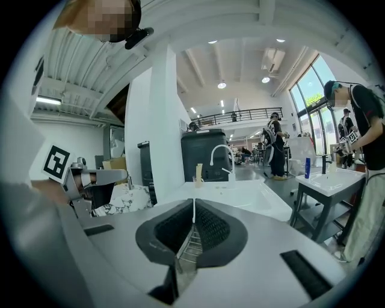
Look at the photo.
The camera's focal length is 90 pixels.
Prompt: Distance, the curved tap at x=232, y=176 to the pale toothbrush at x=199, y=171?
Response: 0.27 m

Prompt: Range to the curved tap at x=232, y=176?
Response: 0.68 m

Prompt: Which is the more faraway one, the point at x=132, y=98 or the pale toothbrush at x=199, y=171?
Response: The point at x=132, y=98

Prompt: Need to know the nearer one: the point at x=248, y=216 or the point at x=263, y=118.
Response: The point at x=248, y=216

Prompt: camera to the point at x=256, y=126 distance pls
Response: 4.73 m

